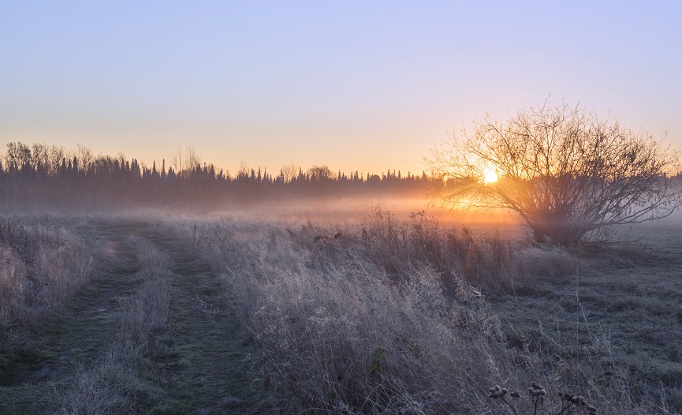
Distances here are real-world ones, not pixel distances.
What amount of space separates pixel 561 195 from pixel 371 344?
17826 mm

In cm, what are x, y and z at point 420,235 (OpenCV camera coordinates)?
(215, 79, 1509)

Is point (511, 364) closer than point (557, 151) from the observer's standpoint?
Yes

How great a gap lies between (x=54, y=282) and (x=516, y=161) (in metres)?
16.6

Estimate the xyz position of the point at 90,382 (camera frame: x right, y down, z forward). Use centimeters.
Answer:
(-251, 175, 512)

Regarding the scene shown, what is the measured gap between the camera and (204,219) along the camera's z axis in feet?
109

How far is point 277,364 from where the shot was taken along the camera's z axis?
5354 mm

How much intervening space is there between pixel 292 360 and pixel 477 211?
1772cm

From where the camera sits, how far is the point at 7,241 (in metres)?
12.4

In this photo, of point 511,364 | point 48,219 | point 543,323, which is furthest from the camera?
point 48,219

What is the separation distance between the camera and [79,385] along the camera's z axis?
17.0 feet

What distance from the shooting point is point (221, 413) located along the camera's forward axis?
16.8 feet

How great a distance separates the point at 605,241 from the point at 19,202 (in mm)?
49252

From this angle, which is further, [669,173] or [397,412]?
[669,173]

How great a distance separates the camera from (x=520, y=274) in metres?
13.9

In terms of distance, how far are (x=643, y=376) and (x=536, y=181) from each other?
49.4 ft

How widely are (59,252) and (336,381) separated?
36.4ft

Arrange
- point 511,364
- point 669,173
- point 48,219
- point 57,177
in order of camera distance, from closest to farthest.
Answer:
1. point 511,364
2. point 669,173
3. point 48,219
4. point 57,177

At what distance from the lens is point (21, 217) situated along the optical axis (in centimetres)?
2640

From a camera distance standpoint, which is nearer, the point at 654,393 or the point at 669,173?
the point at 654,393

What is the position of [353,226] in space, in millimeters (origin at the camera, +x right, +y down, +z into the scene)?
(442, 764, 20849)

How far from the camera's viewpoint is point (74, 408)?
431 centimetres

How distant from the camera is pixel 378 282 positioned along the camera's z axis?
7.00 meters
